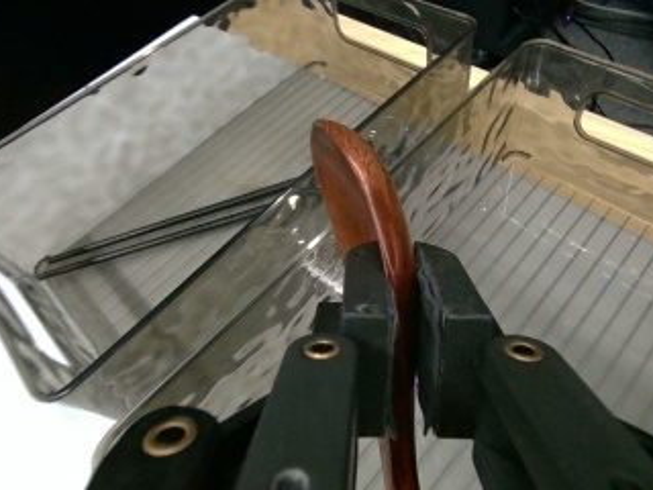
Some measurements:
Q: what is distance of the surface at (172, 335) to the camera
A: 17.8cm
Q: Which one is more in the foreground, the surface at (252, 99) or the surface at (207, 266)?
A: the surface at (207, 266)
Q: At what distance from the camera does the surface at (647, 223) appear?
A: 22.4cm
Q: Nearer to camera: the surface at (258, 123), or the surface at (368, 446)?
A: the surface at (368, 446)
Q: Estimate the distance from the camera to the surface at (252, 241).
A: 18.6cm
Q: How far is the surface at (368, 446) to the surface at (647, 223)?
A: 18.4cm
